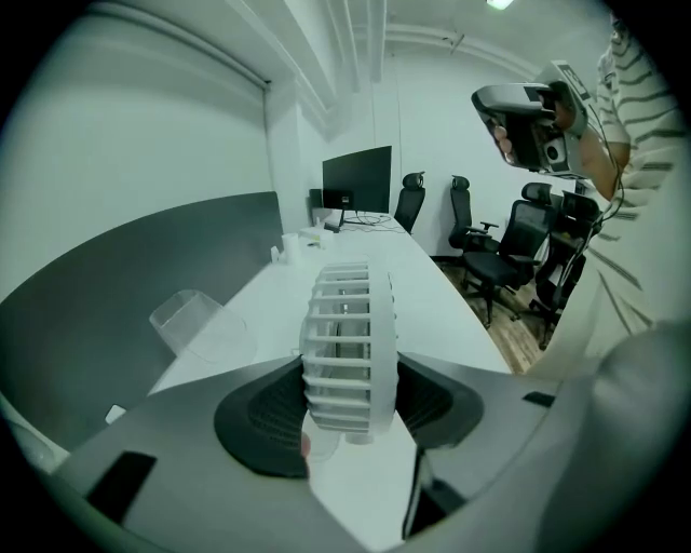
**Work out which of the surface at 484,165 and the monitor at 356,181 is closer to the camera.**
monitor at 356,181

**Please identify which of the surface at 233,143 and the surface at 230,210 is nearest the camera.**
surface at 230,210

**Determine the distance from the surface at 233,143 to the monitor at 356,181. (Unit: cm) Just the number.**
69.7

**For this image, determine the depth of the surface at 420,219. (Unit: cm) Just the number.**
192.4

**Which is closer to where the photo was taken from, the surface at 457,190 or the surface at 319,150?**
surface at 319,150

